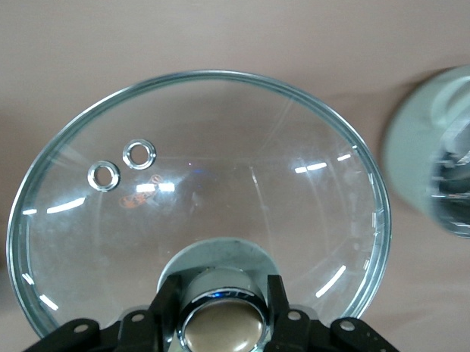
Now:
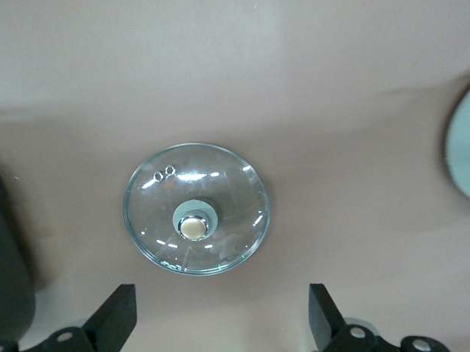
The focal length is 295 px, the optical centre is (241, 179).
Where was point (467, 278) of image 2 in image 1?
[398, 266]
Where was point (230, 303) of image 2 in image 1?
hidden
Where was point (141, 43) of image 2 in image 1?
[80, 39]
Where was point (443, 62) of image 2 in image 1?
[384, 70]
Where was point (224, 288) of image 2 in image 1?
hidden
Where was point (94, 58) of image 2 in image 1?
[31, 53]
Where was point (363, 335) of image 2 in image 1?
on the gripper
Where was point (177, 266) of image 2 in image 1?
hidden
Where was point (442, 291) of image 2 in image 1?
hidden
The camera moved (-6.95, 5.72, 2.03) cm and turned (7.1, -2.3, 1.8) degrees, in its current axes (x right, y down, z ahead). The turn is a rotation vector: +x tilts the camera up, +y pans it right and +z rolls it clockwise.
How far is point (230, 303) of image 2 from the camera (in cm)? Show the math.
Match in image 1: hidden, so can't triangulate
Estimated depth ~ 55.0 cm
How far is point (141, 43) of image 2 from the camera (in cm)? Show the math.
Match in image 1: (80, 39)
Lens distortion: small
Without the rotation = (80, 39) rotated by (-7.1, 2.3, -1.8) degrees = (99, 88)
Parallax in y = 88 - 43 = 45 px
Pixels from centre = 88 - 179 = -91 px
Depth = (focal length * move down - pixels from centre * move ahead) / parallax = (295 * 5.72 - (-91) * 2.03) / 45 = (1687.4 - (-184.73)) / 45 = 1872.13 / 45 = 41.6 cm
